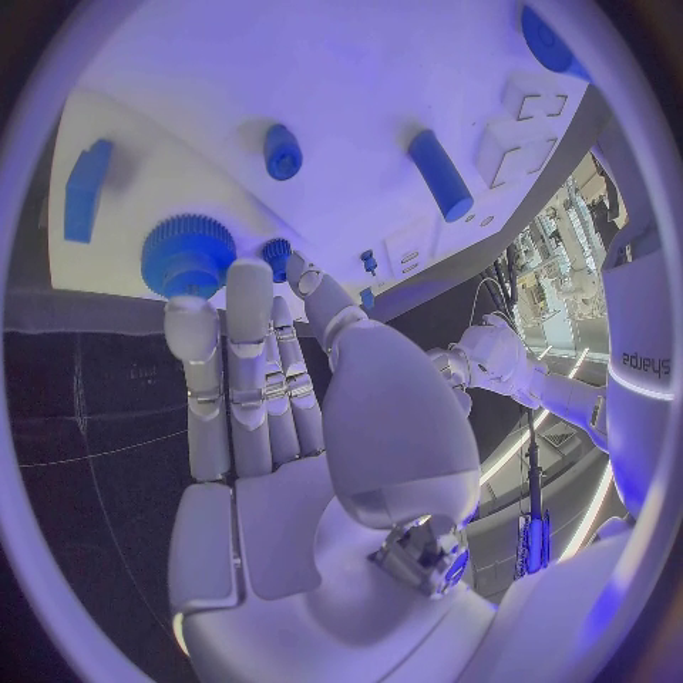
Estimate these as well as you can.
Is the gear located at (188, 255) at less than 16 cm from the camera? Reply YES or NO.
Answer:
YES
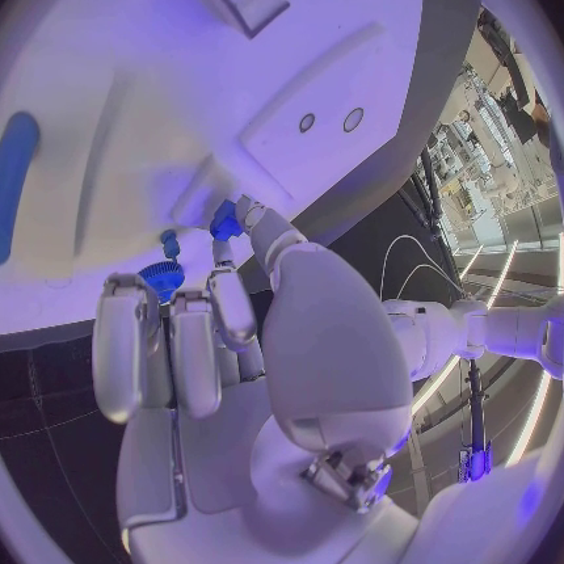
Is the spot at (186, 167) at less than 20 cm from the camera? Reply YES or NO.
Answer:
YES
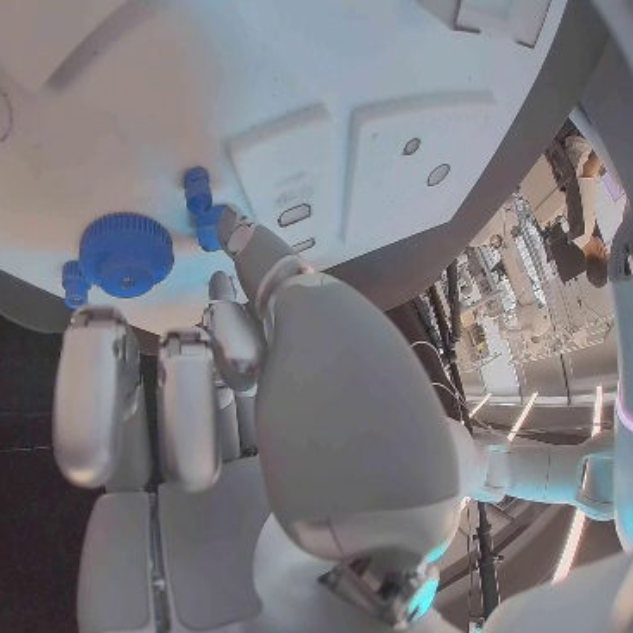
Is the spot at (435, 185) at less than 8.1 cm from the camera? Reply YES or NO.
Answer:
NO
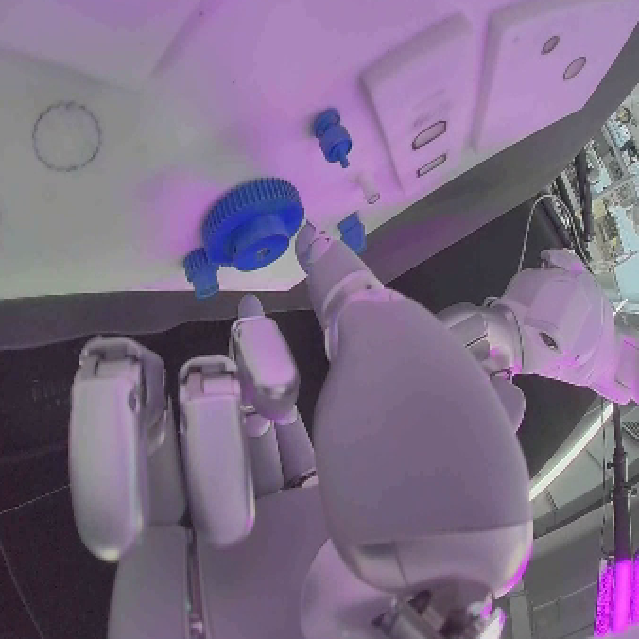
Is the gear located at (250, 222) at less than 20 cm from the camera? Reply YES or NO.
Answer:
YES
